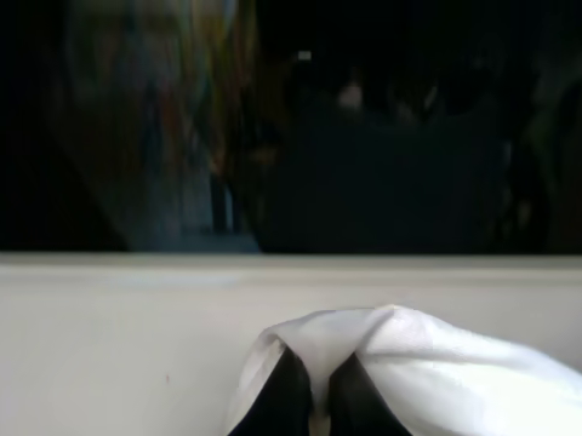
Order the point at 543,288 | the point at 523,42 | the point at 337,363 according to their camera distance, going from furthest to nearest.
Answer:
1. the point at 543,288
2. the point at 523,42
3. the point at 337,363

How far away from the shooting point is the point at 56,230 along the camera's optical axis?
63.9 centimetres

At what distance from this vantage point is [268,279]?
2.048 feet

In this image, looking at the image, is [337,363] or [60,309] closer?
[337,363]

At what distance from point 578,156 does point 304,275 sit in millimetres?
472

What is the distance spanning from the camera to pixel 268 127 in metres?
0.578

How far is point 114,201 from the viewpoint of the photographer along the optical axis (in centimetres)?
62.1

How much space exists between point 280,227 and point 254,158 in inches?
4.64

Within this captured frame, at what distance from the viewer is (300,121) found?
57.4 cm

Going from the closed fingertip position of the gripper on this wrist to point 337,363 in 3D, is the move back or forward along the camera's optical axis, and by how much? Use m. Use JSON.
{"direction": "back", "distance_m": 0.017}

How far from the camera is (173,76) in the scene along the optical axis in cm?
55.5

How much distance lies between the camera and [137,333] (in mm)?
658

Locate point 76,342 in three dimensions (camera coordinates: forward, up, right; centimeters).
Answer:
(66.6, -20.4, -34.9)

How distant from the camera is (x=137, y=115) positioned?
22.60 inches

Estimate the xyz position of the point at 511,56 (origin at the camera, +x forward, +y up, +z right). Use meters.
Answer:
(0.535, 0.230, 0.313)

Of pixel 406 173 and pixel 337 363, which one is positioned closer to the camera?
pixel 337 363

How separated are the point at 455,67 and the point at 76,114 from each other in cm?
54.0

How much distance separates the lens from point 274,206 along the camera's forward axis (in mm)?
621

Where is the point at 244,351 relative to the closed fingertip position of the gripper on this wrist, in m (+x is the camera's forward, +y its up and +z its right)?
(0.570, -0.191, -0.083)

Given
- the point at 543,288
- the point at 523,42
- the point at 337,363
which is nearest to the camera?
the point at 337,363

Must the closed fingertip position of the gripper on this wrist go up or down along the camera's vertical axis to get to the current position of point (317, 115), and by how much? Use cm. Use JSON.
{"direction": "up", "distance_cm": 18.2}

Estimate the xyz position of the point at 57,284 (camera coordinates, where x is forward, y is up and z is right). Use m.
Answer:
(0.633, -0.103, -0.361)

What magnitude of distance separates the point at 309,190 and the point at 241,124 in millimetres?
142

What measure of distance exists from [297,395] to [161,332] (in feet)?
2.120

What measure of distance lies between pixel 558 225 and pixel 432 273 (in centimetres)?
23.4

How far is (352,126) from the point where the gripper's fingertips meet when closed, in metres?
0.517

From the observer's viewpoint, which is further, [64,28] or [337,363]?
[64,28]
